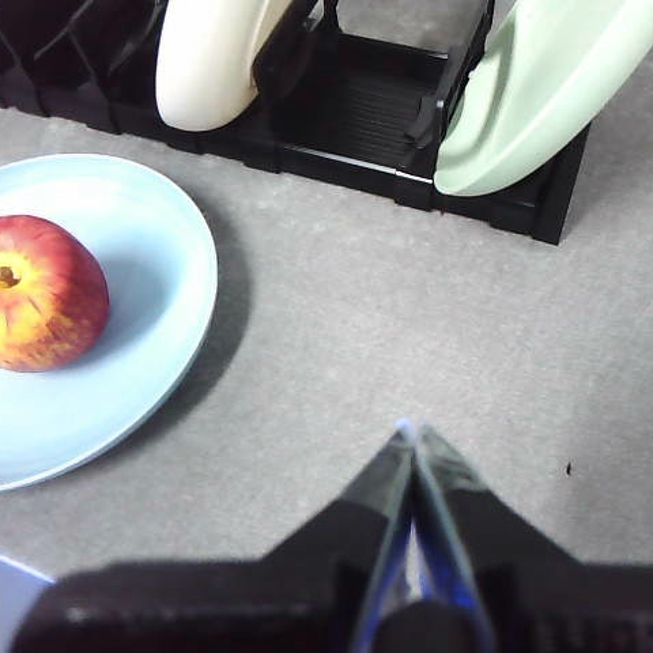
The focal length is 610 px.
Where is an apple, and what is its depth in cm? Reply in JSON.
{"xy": [40, 306], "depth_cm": 27.7}
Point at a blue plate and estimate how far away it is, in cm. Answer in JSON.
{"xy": [42, 422], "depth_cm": 31.0}
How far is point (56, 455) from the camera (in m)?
0.297
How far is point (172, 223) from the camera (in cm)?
35.2
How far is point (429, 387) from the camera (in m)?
0.317
